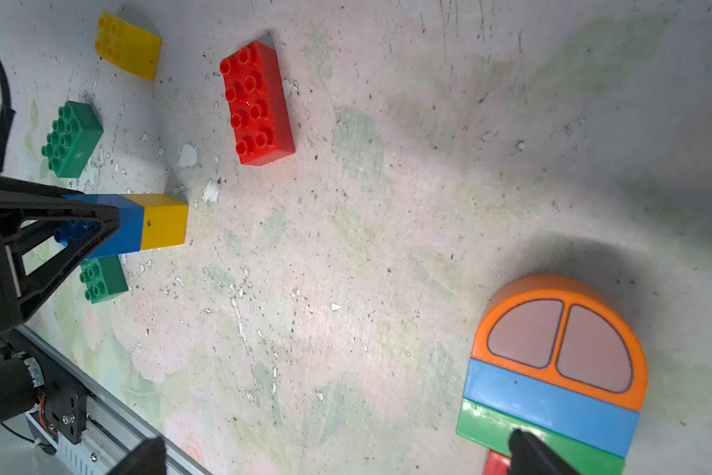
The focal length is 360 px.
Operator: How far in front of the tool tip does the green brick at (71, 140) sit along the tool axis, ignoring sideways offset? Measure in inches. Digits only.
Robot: 10.8
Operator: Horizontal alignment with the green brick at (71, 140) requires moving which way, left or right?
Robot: left
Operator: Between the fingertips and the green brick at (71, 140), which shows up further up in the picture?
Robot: the green brick at (71, 140)
